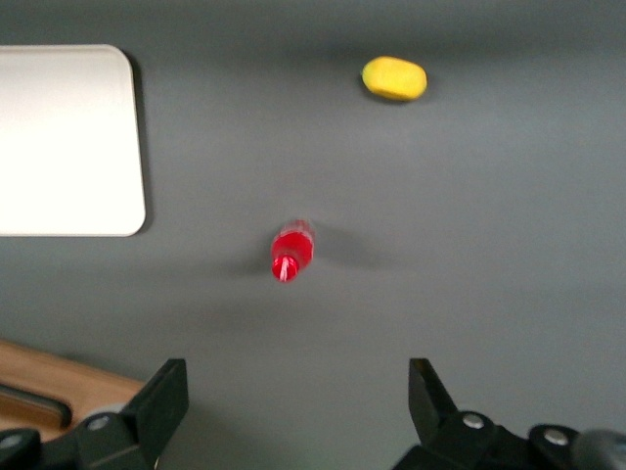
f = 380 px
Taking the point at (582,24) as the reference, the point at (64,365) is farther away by 0.104 m.
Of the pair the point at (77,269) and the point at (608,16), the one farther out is the point at (77,269).
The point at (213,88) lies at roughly 0.529 m from the camera.
